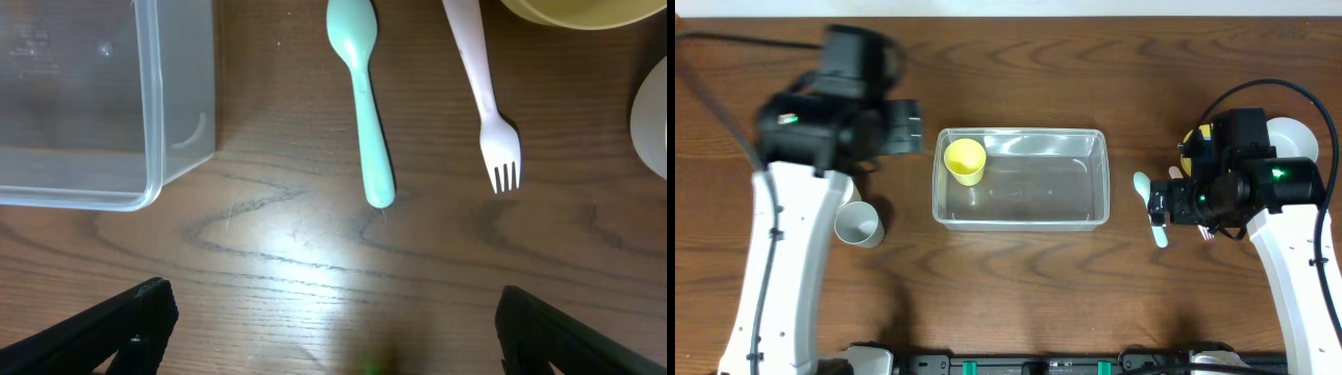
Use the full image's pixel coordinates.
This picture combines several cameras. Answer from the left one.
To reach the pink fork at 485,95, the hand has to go right.
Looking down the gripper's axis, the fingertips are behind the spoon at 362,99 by 17 centimeters.
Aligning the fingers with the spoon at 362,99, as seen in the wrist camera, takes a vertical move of 3 centimeters up.
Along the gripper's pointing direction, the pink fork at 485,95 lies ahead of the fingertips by 17 centimeters.
